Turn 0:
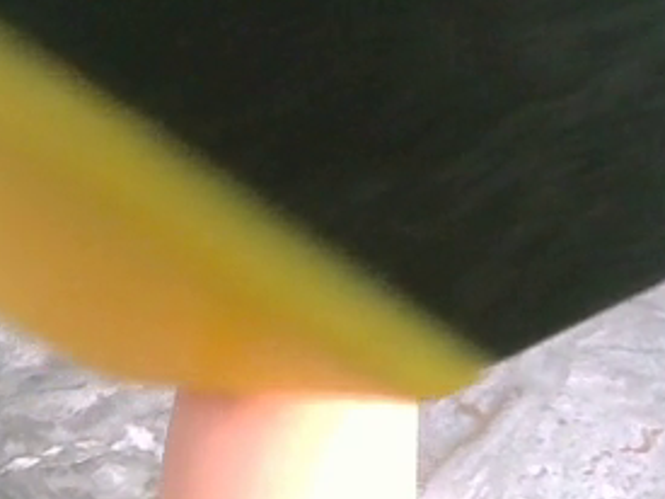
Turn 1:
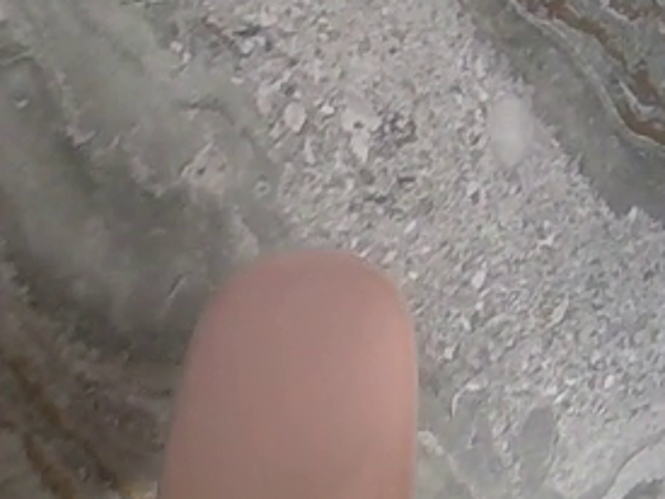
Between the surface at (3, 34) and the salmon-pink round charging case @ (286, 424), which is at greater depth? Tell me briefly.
That's the surface at (3, 34).
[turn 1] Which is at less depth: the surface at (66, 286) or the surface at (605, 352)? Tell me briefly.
Looks like the surface at (66, 286).
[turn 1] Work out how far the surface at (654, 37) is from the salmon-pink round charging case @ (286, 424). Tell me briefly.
6.0in
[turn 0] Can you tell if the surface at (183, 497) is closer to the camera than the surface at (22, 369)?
Yes
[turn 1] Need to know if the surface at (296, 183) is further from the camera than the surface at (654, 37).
No
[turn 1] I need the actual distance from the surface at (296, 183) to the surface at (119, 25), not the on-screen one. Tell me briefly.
My estimate is 1.3in.
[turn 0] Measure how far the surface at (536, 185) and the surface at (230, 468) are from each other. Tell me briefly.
roughly 1.3in
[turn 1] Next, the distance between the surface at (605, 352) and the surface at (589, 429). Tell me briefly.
The distance is about 0.6in.
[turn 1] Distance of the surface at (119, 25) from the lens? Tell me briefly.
It's about 4.6in away.
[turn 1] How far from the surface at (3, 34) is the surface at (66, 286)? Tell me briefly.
Somewhere around 1.2in.
